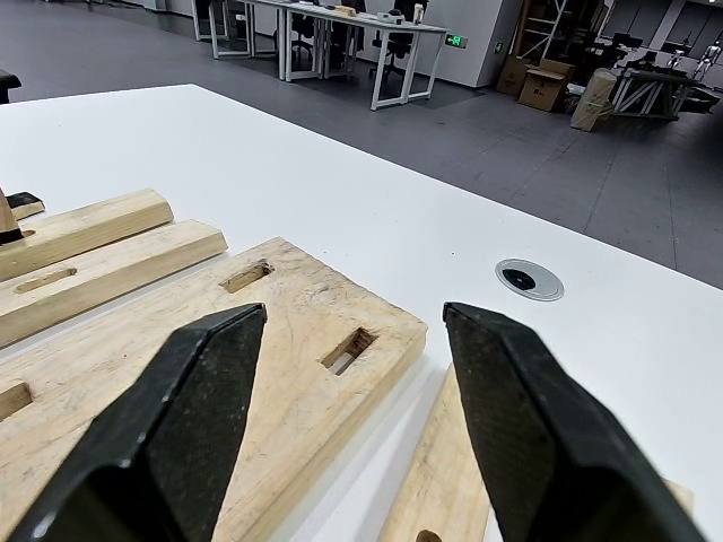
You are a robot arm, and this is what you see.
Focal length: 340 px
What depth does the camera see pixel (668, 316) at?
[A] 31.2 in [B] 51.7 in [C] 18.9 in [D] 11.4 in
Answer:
D
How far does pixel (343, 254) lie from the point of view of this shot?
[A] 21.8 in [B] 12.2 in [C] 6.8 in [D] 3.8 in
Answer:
B
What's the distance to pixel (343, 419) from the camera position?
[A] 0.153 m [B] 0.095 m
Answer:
A
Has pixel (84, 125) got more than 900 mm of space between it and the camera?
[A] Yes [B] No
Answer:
B
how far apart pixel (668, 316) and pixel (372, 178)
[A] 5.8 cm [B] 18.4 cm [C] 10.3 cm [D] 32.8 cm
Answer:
D
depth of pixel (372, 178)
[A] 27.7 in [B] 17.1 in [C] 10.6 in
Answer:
B
